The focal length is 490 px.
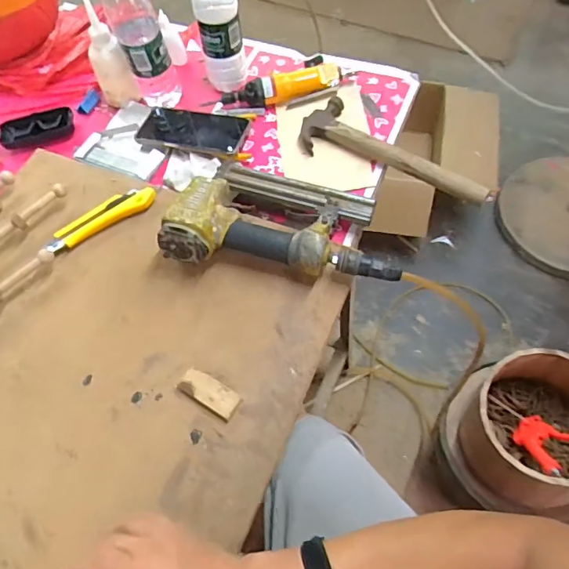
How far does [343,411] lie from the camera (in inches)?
43.90

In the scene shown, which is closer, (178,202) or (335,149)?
(178,202)

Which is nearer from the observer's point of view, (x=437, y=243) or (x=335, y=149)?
(x=335, y=149)

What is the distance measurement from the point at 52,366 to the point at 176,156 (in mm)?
329

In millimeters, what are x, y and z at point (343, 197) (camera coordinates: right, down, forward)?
(74, -109, 610)

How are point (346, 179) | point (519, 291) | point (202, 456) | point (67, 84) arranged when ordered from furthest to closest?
point (519, 291)
point (67, 84)
point (346, 179)
point (202, 456)

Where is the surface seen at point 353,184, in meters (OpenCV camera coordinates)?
(0.091, -0.133, 0.652)

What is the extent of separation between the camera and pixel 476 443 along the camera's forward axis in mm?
816

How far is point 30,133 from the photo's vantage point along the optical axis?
28.51 inches

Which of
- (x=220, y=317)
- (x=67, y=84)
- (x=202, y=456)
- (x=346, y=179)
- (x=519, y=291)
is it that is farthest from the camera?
(x=519, y=291)

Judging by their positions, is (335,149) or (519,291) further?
(519,291)

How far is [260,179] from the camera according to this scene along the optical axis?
62.8cm

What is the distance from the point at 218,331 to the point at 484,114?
0.909 m

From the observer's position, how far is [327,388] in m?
1.045

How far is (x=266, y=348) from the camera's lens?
21.40 inches

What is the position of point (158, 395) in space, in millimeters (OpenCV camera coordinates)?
(-135, 119, 527)

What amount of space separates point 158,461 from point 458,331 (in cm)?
81.4

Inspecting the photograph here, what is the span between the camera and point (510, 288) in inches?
47.88

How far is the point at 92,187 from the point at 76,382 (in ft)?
0.912

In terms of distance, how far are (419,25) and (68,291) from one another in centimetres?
132.8

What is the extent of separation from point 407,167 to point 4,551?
2.009ft

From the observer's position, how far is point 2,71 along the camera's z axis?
0.800m

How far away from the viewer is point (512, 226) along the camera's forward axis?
1337mm
